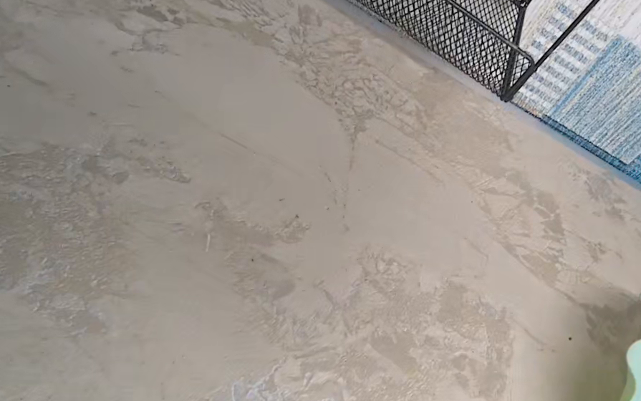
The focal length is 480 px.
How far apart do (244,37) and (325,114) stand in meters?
0.087

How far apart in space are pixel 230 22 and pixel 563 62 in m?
0.331

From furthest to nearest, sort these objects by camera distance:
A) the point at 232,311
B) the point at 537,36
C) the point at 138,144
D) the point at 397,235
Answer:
the point at 537,36 → the point at 397,235 → the point at 138,144 → the point at 232,311

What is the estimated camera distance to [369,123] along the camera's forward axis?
1.432 ft

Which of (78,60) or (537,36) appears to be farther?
(537,36)

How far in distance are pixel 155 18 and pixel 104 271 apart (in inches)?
7.75

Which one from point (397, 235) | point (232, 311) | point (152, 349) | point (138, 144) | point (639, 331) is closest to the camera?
point (152, 349)

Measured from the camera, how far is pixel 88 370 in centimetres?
28.5

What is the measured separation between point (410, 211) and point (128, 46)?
0.231 meters

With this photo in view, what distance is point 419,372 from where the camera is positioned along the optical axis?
331 millimetres

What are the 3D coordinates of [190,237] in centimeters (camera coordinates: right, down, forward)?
(-7.9, 2.5, 33.9)

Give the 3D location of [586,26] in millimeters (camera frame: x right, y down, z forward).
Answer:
(269, -165, 466)

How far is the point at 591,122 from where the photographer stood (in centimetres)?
53.3

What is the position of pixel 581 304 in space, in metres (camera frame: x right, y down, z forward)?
(0.244, 0.090, 0.406)

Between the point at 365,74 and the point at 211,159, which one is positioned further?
the point at 365,74

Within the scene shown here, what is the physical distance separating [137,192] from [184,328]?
0.294 ft

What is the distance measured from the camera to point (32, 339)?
0.287 meters

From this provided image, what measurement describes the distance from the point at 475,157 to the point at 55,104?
0.326m

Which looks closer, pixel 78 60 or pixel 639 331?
pixel 78 60

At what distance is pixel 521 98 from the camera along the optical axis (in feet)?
1.784

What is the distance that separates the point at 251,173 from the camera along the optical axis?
37.6 centimetres

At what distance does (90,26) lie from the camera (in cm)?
40.1

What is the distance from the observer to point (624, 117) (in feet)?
1.684
